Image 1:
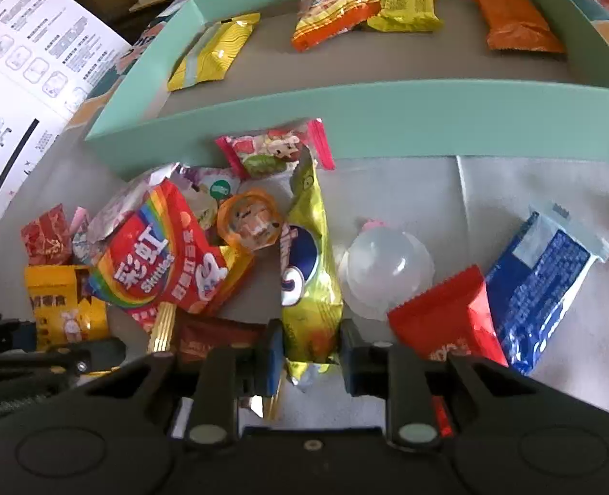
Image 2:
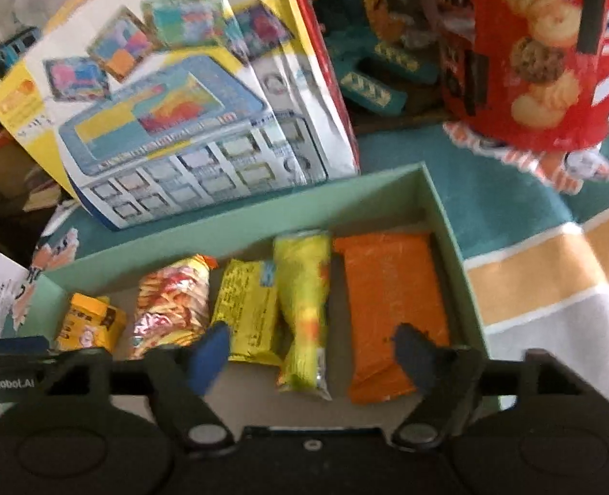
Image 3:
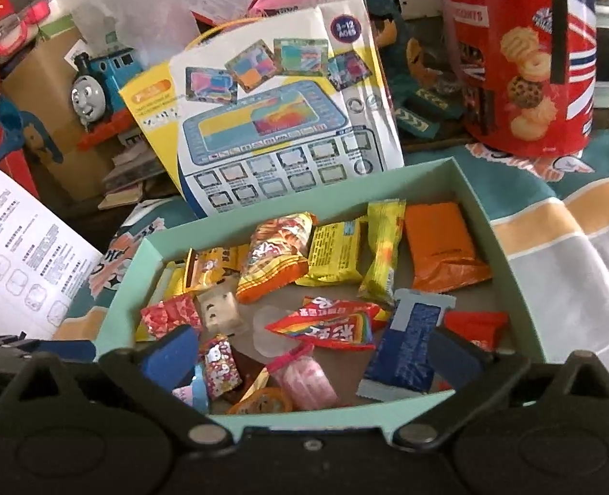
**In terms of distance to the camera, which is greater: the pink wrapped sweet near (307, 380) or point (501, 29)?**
The more distant is point (501, 29).

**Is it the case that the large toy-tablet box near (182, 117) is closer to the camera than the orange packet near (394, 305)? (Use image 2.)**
no

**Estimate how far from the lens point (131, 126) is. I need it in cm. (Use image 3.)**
Somewhere near 71.0 centimetres.

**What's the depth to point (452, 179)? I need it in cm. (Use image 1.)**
19.5 centimetres.

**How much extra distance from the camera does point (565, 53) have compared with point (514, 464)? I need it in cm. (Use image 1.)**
About 16.1 centimetres.

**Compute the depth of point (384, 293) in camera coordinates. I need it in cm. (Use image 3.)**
It's roughly 29.7 centimetres from the lens.

